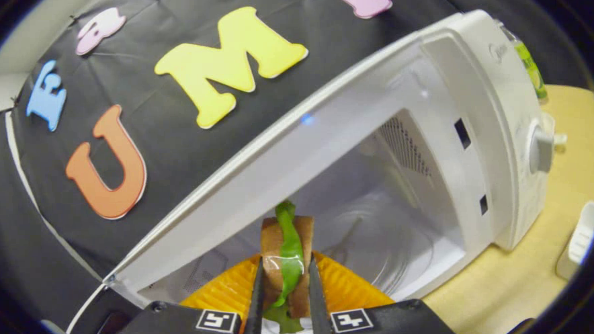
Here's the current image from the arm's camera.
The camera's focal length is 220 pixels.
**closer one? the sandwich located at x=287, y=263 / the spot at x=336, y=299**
spot at x=336, y=299

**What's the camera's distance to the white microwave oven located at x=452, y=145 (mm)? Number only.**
114

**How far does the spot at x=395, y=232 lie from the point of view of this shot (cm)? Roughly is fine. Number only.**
24

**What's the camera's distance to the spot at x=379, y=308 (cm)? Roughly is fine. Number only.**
6

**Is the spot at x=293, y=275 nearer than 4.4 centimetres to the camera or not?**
No.

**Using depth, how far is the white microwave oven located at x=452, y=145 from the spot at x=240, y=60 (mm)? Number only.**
499

